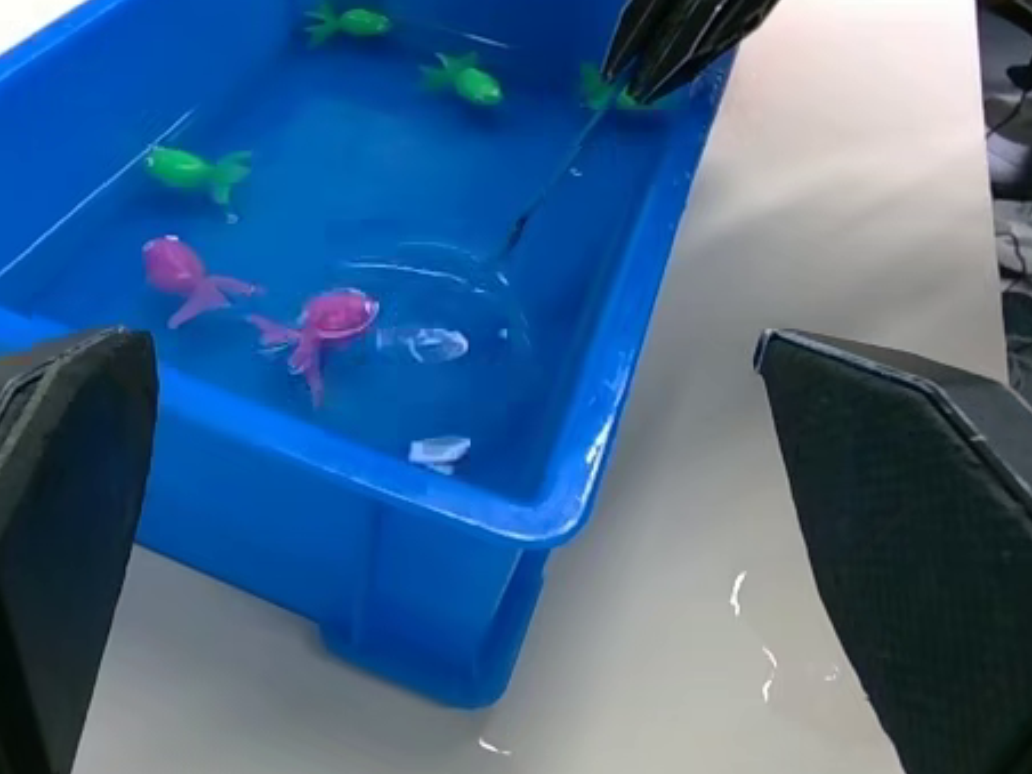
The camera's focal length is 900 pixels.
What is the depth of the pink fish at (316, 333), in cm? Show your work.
Real span: about 3.0 cm
Edges: (290, 355), (364, 294)
Span in the image = sqrt((364 - 290)^2 + (355 - 294)^2) = 96 px
Depth = focal length * real span / span in the image = 900 * 3.0 / 96 = 28.1 cm
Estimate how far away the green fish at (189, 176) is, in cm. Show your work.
Real span: about 3.2 cm
Edges: (151, 174), (242, 179)
Span in the image = sqrt((242 - 151)^2 + (179 - 174)^2) = 91 px
Depth = focal length * real span / span in the image = 900 * 3.2 / 91 = 31.6 cm
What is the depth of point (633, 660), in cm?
23.0
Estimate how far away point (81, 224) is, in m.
0.284
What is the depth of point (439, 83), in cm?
37.9
